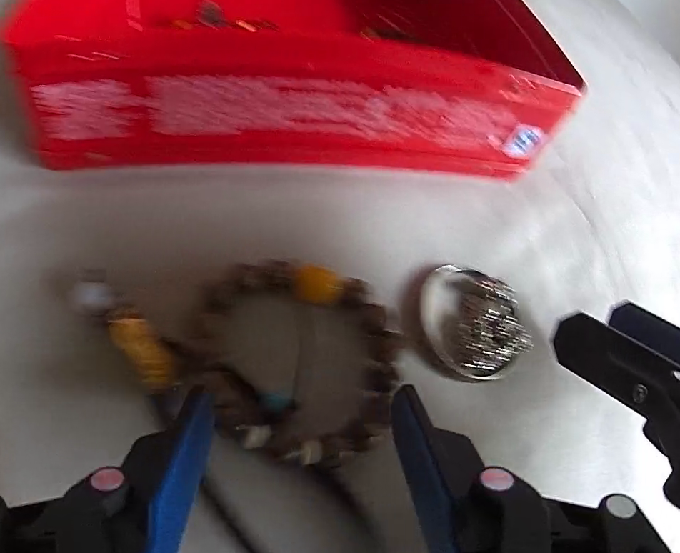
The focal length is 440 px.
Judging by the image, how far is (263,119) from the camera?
161 mm

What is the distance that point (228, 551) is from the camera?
11.3 cm

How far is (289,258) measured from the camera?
6.51 inches

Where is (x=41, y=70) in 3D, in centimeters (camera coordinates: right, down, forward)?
(-10.1, -7.3, 11.3)

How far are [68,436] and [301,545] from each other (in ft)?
0.27

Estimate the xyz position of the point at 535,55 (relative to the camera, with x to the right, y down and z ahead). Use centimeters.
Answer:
(10.8, -12.0, 20.1)

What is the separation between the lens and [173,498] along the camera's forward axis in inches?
2.97

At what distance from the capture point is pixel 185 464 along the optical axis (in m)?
0.09

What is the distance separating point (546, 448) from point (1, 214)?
24.6 cm

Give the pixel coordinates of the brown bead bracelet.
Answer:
(302, 350)

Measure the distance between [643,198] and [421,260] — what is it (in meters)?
0.21

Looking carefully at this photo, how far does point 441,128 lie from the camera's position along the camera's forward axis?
18.0 centimetres

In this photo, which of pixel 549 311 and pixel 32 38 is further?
pixel 549 311

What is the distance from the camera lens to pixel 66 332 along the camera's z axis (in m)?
0.13

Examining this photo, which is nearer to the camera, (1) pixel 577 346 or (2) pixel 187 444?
(2) pixel 187 444

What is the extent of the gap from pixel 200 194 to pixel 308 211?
0.146 feet

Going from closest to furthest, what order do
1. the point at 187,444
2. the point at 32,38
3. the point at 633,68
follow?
the point at 187,444 < the point at 32,38 < the point at 633,68

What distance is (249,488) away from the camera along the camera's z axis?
12.4 centimetres
